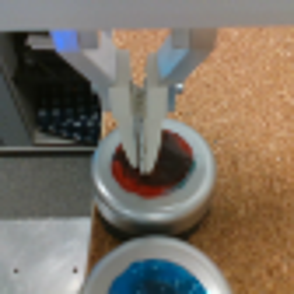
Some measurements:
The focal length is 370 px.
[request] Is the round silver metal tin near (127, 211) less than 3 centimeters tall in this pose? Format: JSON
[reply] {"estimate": false}
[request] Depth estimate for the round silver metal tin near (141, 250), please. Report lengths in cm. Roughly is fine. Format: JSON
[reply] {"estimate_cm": 17}
